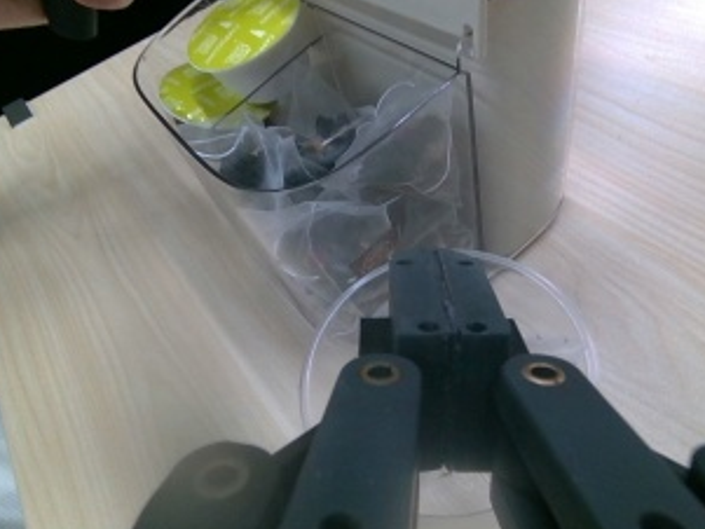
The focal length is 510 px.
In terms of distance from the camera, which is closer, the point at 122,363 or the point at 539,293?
the point at 539,293

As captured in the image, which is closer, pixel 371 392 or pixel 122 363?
pixel 371 392

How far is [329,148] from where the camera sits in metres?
0.201

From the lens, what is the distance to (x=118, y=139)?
41.3 centimetres

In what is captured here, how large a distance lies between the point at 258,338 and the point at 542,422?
0.209m

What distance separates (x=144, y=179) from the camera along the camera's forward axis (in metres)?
0.371

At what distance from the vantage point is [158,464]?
0.759ft

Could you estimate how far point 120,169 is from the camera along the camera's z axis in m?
0.385

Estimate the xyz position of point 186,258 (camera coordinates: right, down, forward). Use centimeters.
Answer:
(-9.8, -0.4, 30.8)

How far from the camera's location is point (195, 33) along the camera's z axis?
22.6 centimetres

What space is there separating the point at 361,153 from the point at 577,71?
0.745 ft

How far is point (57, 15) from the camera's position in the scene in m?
0.280

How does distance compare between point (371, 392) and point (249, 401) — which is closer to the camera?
point (371, 392)

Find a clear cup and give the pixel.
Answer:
(546,314)

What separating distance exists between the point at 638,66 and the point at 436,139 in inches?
8.74

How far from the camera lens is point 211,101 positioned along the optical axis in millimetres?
230

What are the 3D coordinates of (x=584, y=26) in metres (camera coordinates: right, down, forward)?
(0.165, -0.169, 0.348)
